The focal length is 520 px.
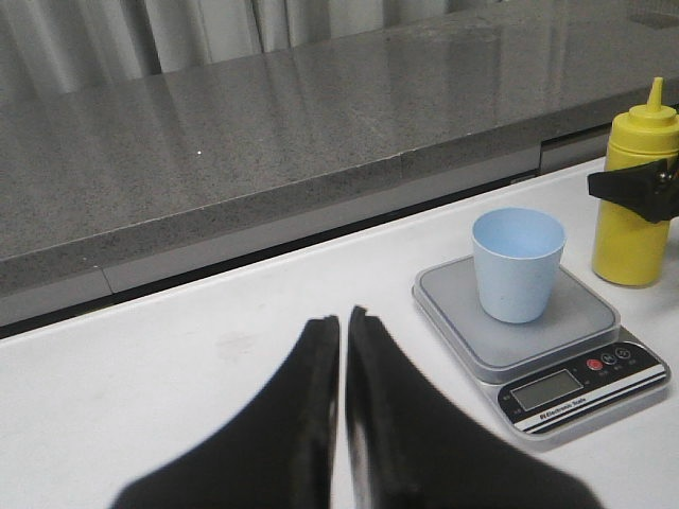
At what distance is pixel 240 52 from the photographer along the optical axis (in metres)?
1.135

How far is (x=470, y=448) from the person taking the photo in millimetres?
65

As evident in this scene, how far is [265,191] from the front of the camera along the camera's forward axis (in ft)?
1.980

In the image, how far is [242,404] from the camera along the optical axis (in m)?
0.470

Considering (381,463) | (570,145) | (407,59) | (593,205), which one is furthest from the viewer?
(407,59)

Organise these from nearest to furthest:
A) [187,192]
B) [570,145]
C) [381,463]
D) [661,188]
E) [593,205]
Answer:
[381,463], [661,188], [187,192], [593,205], [570,145]

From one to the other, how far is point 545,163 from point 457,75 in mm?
217

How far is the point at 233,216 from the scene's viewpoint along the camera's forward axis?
607 mm

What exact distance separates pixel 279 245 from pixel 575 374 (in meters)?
0.368

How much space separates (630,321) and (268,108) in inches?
23.15

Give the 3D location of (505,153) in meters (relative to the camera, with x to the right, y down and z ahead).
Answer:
(0.221, -0.104, 0.699)

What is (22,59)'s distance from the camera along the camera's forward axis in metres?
1.037

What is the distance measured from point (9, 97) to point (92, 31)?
0.694ft

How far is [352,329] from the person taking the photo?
0.125 meters

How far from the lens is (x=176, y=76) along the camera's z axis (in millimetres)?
1065

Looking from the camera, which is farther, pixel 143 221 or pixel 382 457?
pixel 143 221

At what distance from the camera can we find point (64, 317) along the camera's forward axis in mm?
606

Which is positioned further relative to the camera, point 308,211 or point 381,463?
point 308,211

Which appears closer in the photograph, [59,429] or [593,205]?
[59,429]

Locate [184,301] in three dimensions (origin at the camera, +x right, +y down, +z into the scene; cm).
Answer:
(-18.0, 8.2, 60.2)

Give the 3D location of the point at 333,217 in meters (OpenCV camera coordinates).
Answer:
(-0.009, -0.017, 0.665)

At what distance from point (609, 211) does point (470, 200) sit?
221 millimetres

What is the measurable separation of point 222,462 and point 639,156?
491 millimetres
